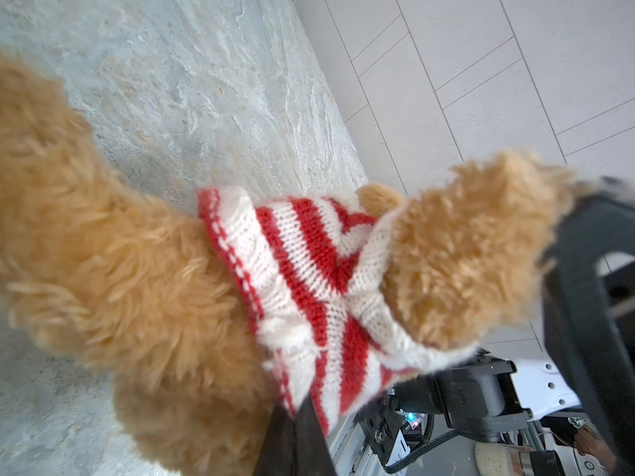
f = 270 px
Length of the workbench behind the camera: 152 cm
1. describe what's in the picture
A fluffy tan stuffed toy in a red and white striped knit sweater is seen close up over a mottled grey surface, with black gripper parts at the edge and some electronics in the background.
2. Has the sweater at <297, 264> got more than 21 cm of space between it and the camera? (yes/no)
no
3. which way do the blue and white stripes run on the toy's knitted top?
Stripes are red and white, not blue
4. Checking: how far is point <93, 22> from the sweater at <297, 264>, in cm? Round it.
~32 cm
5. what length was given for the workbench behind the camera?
152 cm
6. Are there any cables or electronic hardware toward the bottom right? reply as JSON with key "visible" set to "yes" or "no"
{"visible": "yes"}
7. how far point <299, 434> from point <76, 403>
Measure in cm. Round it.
~17 cm
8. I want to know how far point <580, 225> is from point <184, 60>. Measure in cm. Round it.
~38 cm
